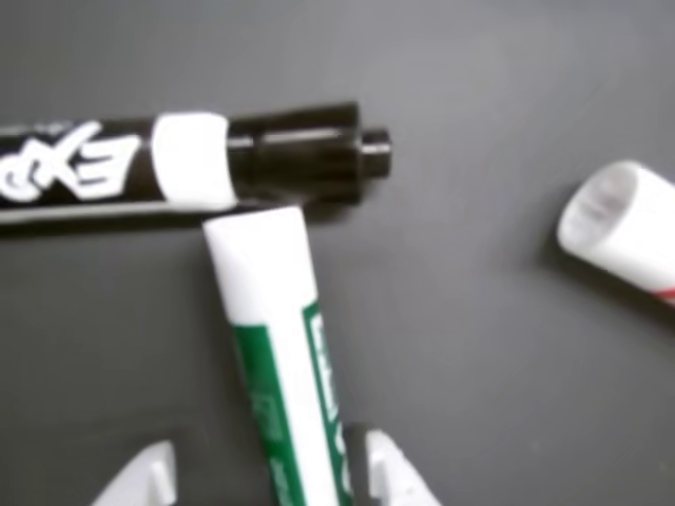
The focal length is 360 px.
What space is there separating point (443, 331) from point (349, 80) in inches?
2.19

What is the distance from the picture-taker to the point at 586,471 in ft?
0.289

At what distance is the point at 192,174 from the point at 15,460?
92 mm

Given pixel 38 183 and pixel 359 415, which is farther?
pixel 359 415

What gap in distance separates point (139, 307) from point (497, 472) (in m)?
0.092

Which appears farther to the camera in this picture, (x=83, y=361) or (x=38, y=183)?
(x=83, y=361)

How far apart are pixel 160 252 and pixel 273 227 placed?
31mm

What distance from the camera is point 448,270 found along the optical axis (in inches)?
3.08

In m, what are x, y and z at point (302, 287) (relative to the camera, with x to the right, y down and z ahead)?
(-0.006, 0.005, 0.067)

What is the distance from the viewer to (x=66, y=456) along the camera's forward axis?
89 mm

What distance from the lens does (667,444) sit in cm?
8.6

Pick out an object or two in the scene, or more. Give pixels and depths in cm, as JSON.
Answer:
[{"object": "green marker", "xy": [277, 378], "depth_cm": 6.8}, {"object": "red marker", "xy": [623, 226], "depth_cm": 5.9}, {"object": "black Expo marker", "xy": [210, 159], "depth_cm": 6.1}]

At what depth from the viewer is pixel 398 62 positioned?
0.229ft

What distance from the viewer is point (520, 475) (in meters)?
0.089

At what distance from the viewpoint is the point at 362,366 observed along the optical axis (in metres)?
0.083

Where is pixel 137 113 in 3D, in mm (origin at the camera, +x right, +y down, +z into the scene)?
(-39, -29, 72)

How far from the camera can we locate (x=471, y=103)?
0.233 ft
